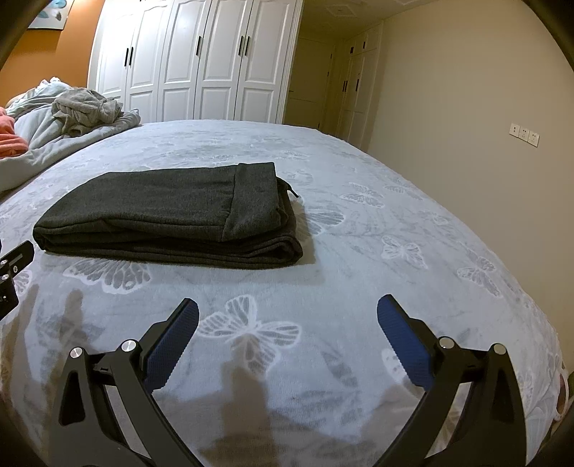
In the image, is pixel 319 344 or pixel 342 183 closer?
pixel 319 344

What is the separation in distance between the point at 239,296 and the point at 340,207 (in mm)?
226

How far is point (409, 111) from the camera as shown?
186.0 centimetres

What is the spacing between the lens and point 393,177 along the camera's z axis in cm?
60.0

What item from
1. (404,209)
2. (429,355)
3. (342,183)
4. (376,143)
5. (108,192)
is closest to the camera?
(429,355)

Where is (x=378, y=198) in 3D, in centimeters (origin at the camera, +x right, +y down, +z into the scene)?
(18.0, -6.8, 40.7)

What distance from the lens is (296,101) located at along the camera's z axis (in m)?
3.662

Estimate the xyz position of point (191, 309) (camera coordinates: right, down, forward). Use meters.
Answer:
(-0.047, 0.038, 0.097)

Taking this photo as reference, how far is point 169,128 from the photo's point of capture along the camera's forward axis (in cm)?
96.3

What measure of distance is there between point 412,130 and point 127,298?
252.0 cm

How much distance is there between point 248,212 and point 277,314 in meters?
0.094

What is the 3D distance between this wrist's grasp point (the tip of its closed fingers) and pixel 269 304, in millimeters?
41

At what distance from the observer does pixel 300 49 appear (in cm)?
305.3

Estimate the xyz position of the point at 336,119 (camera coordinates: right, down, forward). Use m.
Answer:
(0.934, -2.131, 3.692)

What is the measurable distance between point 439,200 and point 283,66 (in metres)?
1.917

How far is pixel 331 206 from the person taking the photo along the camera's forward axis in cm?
33.2

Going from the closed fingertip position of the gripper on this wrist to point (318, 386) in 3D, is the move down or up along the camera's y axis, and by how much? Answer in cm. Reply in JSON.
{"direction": "down", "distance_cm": 5.7}

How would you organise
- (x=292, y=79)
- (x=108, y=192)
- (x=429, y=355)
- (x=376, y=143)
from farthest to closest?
(x=292, y=79)
(x=376, y=143)
(x=108, y=192)
(x=429, y=355)

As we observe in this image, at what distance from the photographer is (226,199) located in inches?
8.92

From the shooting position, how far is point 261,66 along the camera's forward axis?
1.677m

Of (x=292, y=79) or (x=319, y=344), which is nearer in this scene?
(x=319, y=344)

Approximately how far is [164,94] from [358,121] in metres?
2.697

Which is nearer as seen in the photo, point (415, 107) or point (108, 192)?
point (108, 192)

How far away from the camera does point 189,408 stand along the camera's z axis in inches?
3.32

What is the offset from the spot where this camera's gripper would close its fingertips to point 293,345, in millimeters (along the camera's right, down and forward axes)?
(3, 39, 5)

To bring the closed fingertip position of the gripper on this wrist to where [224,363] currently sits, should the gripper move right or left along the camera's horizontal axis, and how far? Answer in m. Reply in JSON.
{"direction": "left", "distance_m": 0.040}

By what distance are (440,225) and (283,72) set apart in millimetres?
2100
